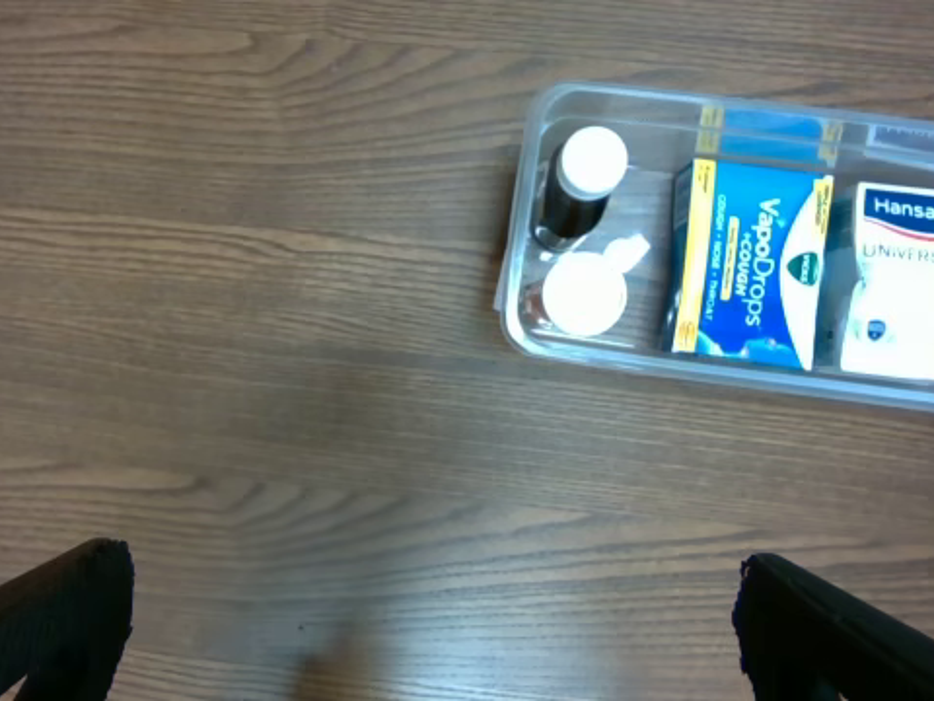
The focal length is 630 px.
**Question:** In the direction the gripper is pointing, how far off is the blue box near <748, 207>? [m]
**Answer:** Roughly 0.29 metres ahead of the tips.

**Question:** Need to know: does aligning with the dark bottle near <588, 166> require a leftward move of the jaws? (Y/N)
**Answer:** N

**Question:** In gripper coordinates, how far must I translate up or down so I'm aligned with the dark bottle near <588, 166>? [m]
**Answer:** Move the gripper 0.02 metres up.

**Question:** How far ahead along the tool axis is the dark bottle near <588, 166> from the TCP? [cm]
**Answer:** 22 centimetres in the pointing direction.

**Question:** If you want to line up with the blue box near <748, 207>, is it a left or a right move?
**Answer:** Hmm, right.

